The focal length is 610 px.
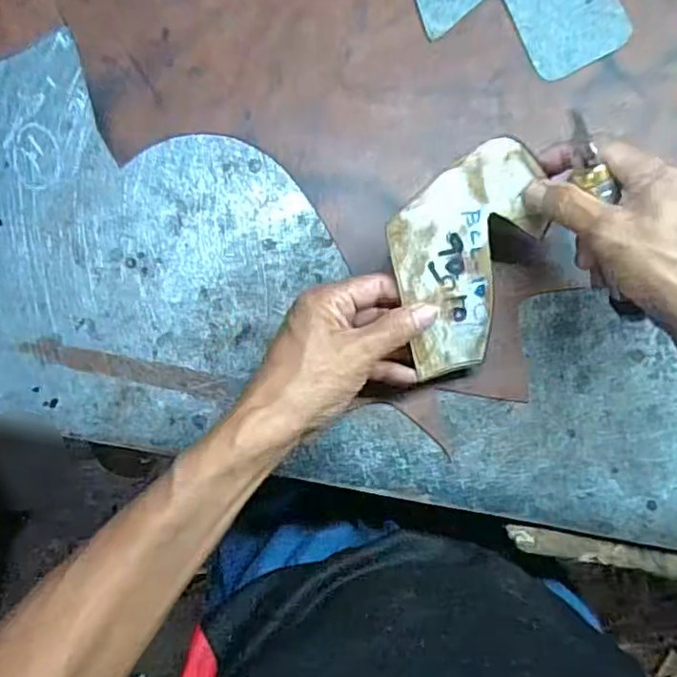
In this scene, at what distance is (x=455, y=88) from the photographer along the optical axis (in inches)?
17.55

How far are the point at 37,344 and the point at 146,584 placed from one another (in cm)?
19.9

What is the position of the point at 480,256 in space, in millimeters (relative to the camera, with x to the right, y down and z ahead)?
(90, -52, 388)

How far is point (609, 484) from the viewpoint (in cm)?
44.3

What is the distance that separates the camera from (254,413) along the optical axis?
12.85 inches

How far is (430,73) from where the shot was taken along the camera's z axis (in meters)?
0.445

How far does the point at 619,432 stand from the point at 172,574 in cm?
32.5

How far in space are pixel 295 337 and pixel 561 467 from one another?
0.230 m

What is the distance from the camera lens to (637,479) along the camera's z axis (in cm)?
44.5

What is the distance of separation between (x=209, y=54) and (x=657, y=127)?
33.4 centimetres

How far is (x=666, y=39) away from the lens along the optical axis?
46.2cm

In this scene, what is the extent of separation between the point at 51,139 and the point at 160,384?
189 millimetres

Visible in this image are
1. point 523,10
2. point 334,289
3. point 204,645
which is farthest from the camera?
point 523,10

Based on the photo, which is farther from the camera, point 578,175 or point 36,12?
point 36,12

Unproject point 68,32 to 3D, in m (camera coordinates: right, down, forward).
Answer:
(-0.190, -0.215, 0.428)

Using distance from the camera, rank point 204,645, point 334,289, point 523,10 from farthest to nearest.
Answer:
point 523,10, point 204,645, point 334,289

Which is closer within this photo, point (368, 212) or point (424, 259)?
point (424, 259)

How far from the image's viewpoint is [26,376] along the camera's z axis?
1.380 ft

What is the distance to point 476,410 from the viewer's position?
0.443 meters

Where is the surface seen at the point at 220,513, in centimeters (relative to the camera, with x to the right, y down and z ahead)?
(-6.4, 9.5, 33.1)

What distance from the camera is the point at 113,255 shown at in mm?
429

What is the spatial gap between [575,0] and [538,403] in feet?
0.979
